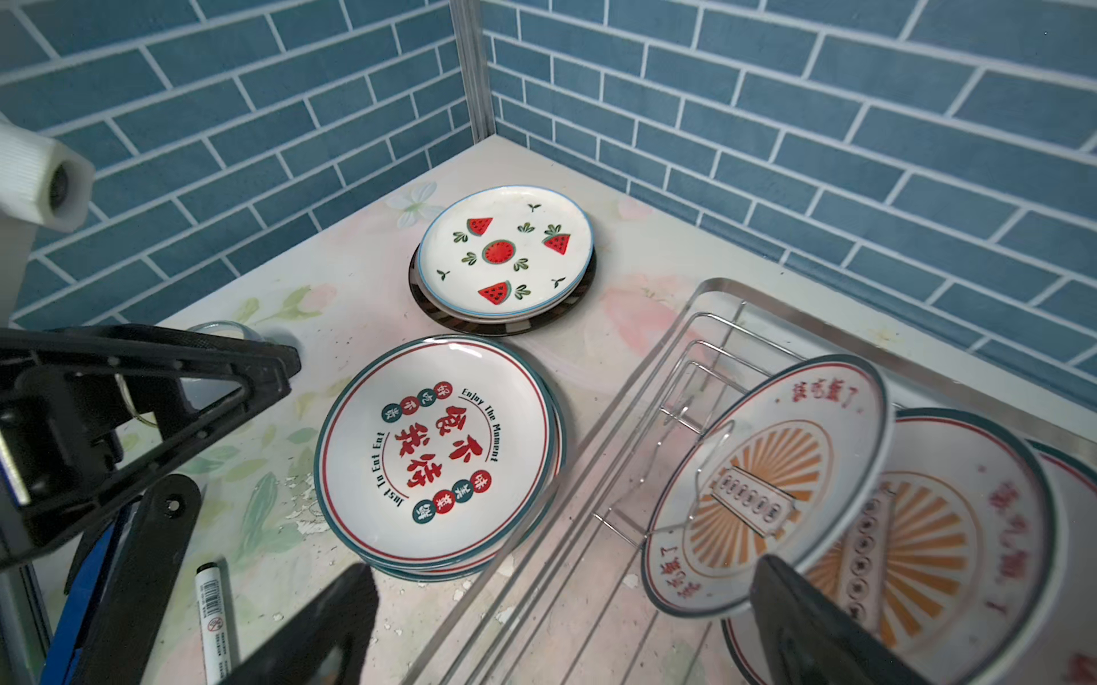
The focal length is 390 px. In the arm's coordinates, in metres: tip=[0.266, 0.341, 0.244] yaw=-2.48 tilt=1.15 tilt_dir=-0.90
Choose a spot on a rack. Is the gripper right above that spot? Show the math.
Rack: at (565, 621)
Where the gripper would land: (561, 653)
Gap right in the image: about 0.004 m
Gap up in the image: about 0.018 m
Image right, in the arm's axes = (cos(yaw), sin(yaw)) = (cos(-2.48), sin(-2.48)) = (-0.789, -0.614)
Image up, in the arm's axes = (-sin(yaw), cos(yaw)) = (0.614, -0.789)
Move = gap right * image right + gap up * image up = 0.004 * (-0.789, -0.614) + 0.018 * (0.614, -0.789) = (0.008, -0.017) m
Goal = tip + move = (0.266, 0.341) + (0.008, -0.017) = (0.274, 0.324) m
Length of the move = sqrt(0.008^2 + (-0.017)^2) = 0.019 m
Lined up (within 0.02 m)? 0.019 < 0.02, so yes
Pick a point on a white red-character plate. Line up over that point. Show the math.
White red-character plate: at (805, 434)
Where the gripper would land: (561, 653)
Gap right in the image: about 0.152 m
Gap up in the image: about 0.094 m
Image right, in the arm's axes = (cos(yaw), sin(yaw)) = (cos(-2.48), sin(-2.48)) = (-0.789, -0.614)
Image up, in the arm's axes = (-sin(yaw), cos(yaw)) = (0.614, -0.789)
Move = gap right * image right + gap up * image up = 0.152 * (-0.789, -0.614) + 0.094 * (0.614, -0.789) = (-0.062, -0.167) m
Goal = tip + move = (0.266, 0.341) + (-0.062, -0.167) = (0.204, 0.174) m
Length of the move = sqrt((-0.062)^2 + (-0.167)^2) = 0.178 m
Lined up already (within 0.02 m)? 0.178 >= 0.02, so no
